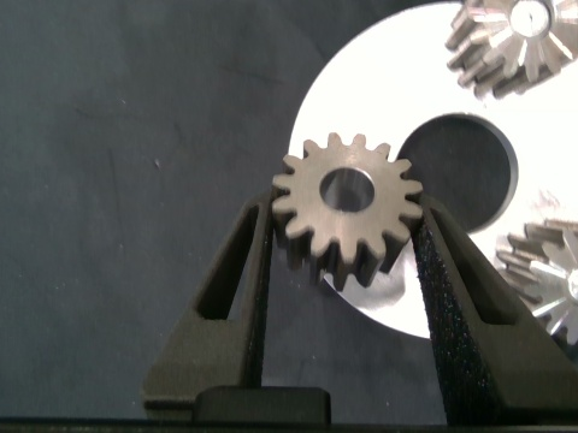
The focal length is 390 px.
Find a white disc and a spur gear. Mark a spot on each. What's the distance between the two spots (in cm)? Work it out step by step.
White disc: pixel (384, 88), depth ≈ 16.0 cm
Spur gear: pixel (347, 214), depth ≈ 10.5 cm
Difference across the image ≈ 5.6 cm
Depth difference = 16.0 - 10.5 = 5.5 cm
Distance = sqrt(difference across the image^2 + depth difference^2) = sqrt(5.6^2 + 5.5^2) = 7.8 cm
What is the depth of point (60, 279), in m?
0.178
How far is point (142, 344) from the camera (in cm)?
17.9
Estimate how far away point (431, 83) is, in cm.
15.9
